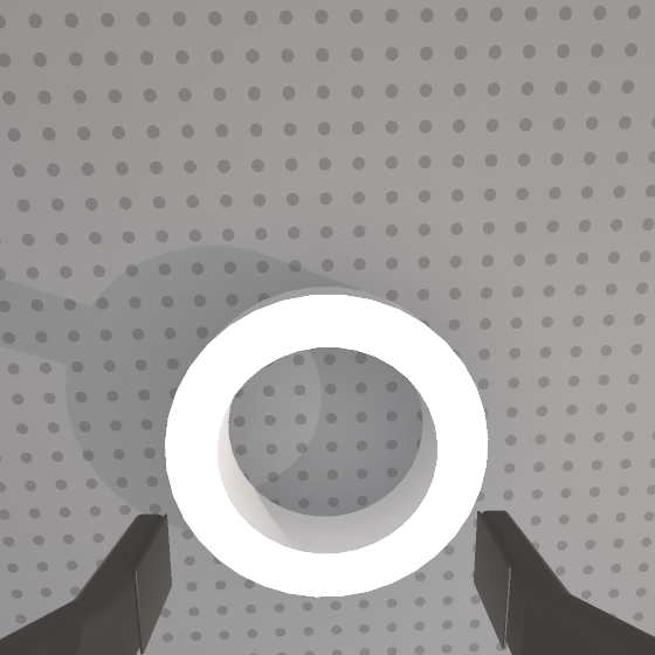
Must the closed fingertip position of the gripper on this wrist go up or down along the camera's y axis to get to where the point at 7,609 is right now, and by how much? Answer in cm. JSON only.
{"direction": "down", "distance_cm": 5.9}

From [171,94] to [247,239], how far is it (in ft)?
0.18

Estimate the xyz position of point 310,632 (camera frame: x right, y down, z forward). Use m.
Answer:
(-0.007, 0.129, 0.214)

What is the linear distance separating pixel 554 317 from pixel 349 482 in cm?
10.2

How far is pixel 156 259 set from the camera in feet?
0.60

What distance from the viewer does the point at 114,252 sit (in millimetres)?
182

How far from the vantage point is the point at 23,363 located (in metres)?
0.19

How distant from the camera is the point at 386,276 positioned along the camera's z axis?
186 millimetres

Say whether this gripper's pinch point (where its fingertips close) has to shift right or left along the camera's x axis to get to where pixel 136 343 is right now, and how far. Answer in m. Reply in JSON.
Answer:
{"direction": "left", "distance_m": 0.070}

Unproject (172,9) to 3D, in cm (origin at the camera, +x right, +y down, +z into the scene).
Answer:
(-5.2, -10.6, 16.7)

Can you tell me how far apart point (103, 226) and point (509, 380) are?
0.530ft

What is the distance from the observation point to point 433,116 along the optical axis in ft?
0.58

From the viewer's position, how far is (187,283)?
0.18 meters

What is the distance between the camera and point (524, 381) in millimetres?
196

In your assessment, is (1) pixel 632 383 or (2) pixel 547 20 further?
(1) pixel 632 383

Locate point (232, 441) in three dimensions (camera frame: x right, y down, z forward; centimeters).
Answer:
(-3.7, 4.5, 19.7)

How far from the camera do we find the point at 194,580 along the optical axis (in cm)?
20.7

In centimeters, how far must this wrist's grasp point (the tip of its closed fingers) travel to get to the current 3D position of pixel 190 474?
6.4

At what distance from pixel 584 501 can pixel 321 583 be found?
11.2cm

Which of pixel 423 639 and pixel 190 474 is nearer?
pixel 190 474

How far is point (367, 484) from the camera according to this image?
7.94 inches

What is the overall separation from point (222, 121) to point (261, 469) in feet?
0.43

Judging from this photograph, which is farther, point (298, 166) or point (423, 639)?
point (423, 639)

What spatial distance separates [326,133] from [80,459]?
0.15 m

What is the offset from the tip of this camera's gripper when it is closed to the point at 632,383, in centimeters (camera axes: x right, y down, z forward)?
(12.0, -3.5, 6.7)
